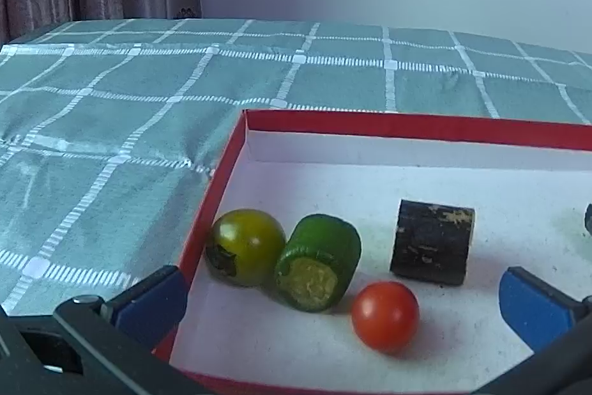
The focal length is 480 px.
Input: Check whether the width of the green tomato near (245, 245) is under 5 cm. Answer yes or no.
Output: yes
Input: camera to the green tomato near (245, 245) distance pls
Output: 19.1 cm
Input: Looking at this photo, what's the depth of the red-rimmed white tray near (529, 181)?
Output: 29.3 cm
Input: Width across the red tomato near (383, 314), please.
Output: 2.6 cm
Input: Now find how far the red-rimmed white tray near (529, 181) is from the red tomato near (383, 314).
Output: 16.7 cm
